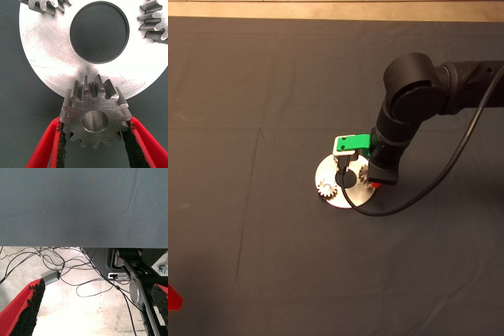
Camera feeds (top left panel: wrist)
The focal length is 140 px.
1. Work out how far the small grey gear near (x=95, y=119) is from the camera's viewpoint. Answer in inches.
3.3 inches
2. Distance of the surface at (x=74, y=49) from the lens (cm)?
12.0 centimetres
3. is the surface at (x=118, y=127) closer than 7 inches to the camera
Yes
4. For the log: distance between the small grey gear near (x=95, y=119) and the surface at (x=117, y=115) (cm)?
1.5 centimetres
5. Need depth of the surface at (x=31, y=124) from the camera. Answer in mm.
155 millimetres
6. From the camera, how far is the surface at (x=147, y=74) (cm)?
12.6 centimetres
